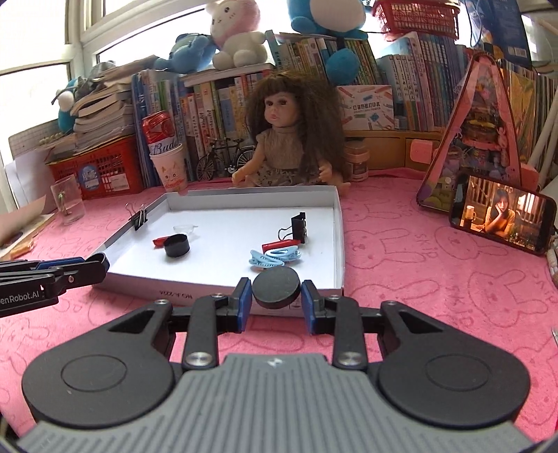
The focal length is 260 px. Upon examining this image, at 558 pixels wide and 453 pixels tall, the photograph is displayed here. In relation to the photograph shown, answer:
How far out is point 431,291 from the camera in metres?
0.215

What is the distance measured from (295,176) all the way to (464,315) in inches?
14.46

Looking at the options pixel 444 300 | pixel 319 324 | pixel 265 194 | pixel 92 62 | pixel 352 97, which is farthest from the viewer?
pixel 92 62

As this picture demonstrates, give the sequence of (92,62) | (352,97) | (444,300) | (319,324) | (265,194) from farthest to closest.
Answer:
(92,62)
(352,97)
(265,194)
(444,300)
(319,324)

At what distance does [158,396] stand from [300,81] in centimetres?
44.4

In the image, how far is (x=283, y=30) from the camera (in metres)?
0.480

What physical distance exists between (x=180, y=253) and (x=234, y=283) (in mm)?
94

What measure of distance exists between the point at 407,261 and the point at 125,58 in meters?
0.996

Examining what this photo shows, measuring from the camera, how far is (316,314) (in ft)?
0.319

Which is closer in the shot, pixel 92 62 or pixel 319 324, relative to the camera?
pixel 319 324

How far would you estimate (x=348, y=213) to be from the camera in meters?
0.375

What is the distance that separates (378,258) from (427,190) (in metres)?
0.158

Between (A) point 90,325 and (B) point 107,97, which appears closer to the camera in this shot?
(A) point 90,325

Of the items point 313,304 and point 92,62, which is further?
point 92,62

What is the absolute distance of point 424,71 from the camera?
426 millimetres

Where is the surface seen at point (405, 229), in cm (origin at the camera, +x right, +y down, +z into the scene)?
(17.5, 0.9, 32.0)

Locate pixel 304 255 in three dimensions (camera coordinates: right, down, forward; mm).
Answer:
(32, 38, 294)

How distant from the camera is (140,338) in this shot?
60mm

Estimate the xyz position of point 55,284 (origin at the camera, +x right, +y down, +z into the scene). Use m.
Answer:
(-0.146, 0.042, 0.123)

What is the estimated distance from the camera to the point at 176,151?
1.685ft

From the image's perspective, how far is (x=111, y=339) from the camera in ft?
0.185

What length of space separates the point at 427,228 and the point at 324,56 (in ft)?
1.392

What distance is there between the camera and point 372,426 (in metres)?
0.034
